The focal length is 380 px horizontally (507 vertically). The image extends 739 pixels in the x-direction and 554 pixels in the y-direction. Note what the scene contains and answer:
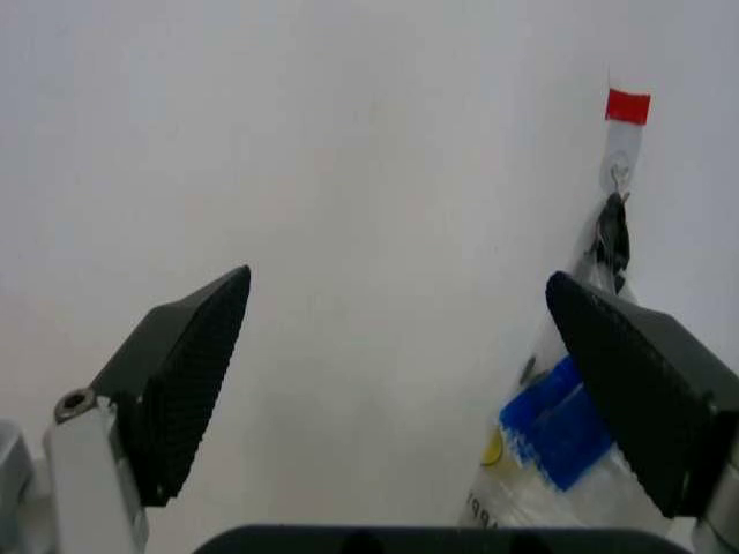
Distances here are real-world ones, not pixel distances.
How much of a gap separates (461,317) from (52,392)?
1.467 feet

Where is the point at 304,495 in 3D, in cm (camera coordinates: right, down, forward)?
(-7.6, 19.4, 44.2)

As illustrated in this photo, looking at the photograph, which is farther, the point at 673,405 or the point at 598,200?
the point at 598,200

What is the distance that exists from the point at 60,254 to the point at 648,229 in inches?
25.35

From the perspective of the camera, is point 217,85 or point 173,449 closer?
point 173,449

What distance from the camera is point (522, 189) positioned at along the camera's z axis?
1.359 ft

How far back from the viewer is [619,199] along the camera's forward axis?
415 millimetres

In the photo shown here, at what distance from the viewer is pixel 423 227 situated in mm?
409

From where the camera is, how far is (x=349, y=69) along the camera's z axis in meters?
0.375

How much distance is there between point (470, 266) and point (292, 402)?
0.760 ft

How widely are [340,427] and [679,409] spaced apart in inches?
15.31

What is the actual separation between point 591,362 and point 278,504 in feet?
1.383

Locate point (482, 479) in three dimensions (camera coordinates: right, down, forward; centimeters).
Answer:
(13.9, 18.4, 45.3)

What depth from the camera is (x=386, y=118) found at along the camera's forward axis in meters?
0.386

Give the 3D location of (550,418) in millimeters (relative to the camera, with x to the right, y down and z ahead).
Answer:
(202, 117, 412)

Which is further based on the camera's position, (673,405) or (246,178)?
(246,178)

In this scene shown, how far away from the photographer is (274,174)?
0.383 meters

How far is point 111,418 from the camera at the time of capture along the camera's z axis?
2.73 inches

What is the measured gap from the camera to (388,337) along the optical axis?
42.4 cm

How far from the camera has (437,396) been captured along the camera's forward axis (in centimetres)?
44.1

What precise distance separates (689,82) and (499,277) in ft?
0.871
